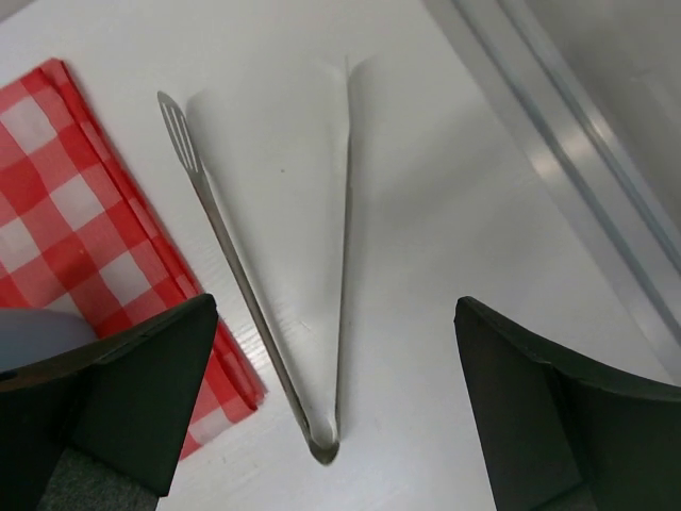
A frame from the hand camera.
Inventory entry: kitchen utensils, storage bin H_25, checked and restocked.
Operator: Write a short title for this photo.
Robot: Metal tongs on a white surface
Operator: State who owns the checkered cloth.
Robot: I can't tell from the photo who owns the checkered cloth.
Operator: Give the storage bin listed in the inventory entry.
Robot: H_25
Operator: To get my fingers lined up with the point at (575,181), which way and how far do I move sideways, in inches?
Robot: Right: 6.8 inches
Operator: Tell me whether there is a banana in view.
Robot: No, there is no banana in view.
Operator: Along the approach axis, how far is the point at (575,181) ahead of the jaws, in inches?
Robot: 6.2 inches
